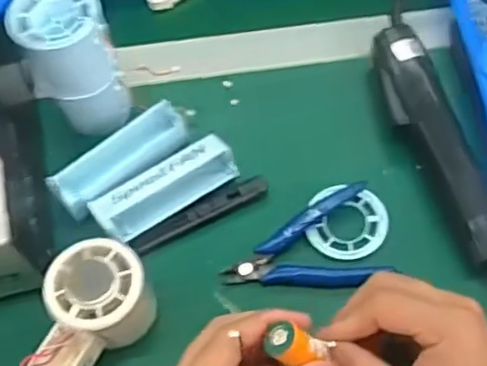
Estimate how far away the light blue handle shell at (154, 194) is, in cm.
45.5
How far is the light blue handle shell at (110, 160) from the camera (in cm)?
46.4
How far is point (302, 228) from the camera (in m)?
0.438
